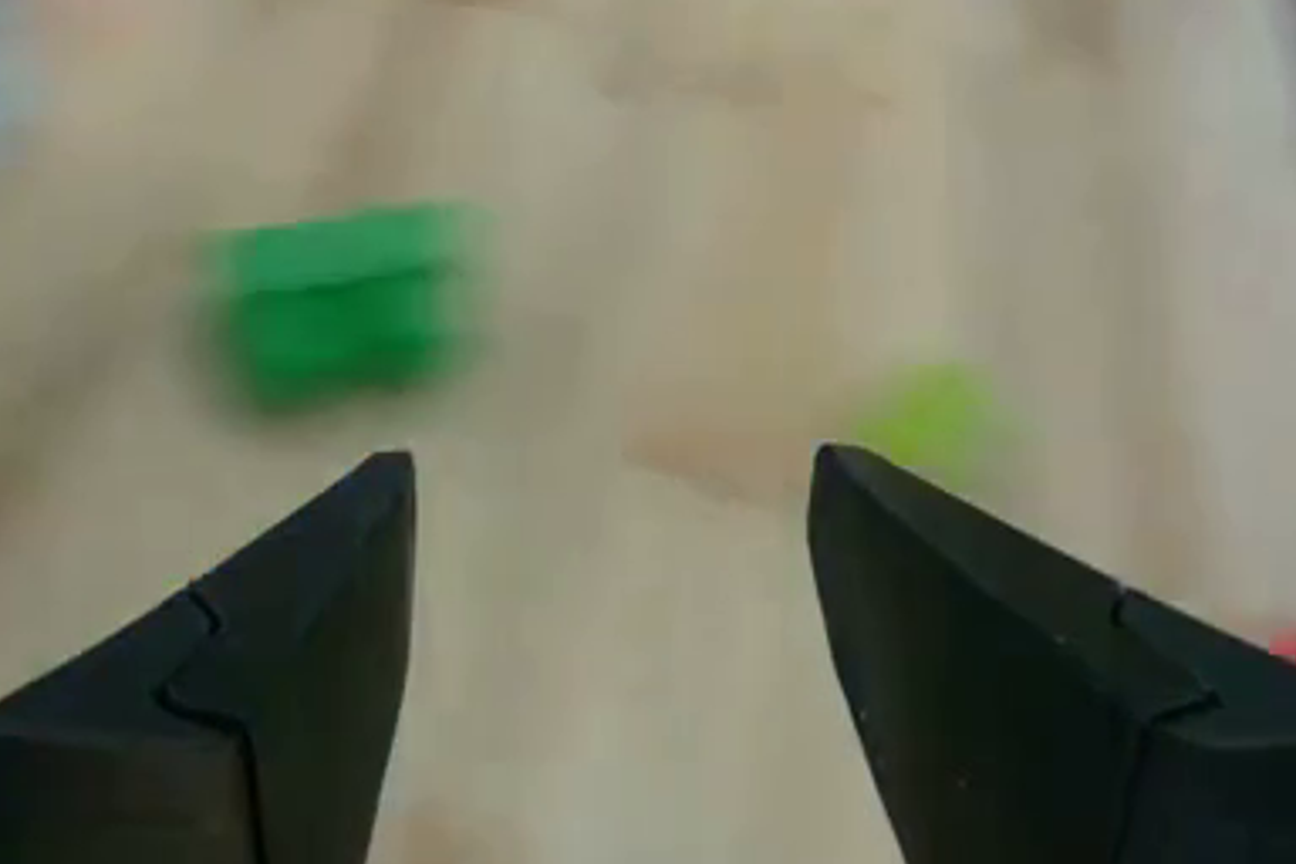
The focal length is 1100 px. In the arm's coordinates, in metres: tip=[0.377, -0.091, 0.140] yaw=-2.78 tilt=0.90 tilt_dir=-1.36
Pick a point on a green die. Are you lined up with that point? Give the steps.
Green die: at (335, 288)
Where the gripper would land if lowered vertically: (444, 740)
Gap right in the image ~ -0.033 m
Gap up in the image ~ 0.096 m
Image right, in the arm's axes = (cos(yaw), sin(yaw)) = (cos(-2.78), sin(-2.78)) = (-0.935, -0.354)
Image up, in the arm's axes = (-sin(yaw), cos(yaw)) = (0.354, -0.935)
Move = gap right * image right + gap up * image up = -0.033 * (-0.935, -0.354) + 0.096 * (0.354, -0.935) = (0.065, -0.078) m
Goal = tip + move = (0.377, -0.091) + (0.065, -0.078) = (0.442, -0.169) m
Length of the move = sqrt(0.065**2 + (-0.078)**2) = 0.102 m
Lined up (within 0.02 m)? 0.102 >= 0.02, so no
